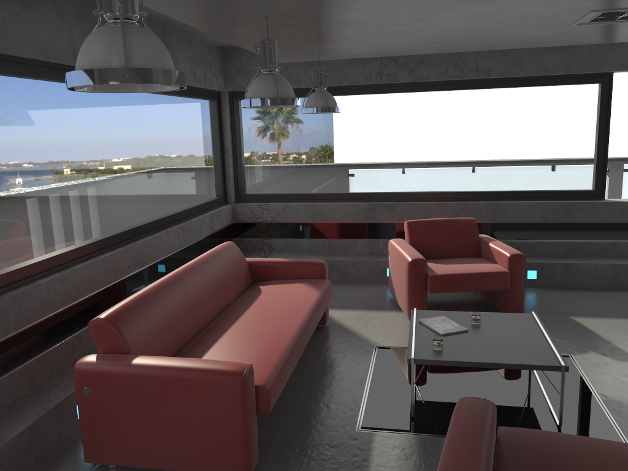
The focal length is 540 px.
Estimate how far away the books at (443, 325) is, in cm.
413.9
